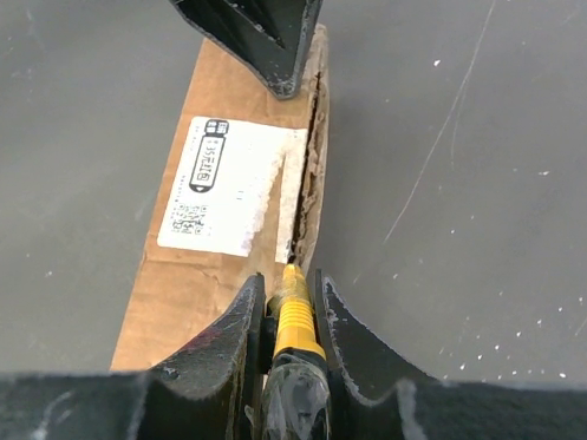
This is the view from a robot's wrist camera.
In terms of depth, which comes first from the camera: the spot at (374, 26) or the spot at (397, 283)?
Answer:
spot at (397, 283)
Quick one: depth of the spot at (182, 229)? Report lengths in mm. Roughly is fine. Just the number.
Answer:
223
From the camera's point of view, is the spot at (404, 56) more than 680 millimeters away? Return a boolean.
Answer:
false
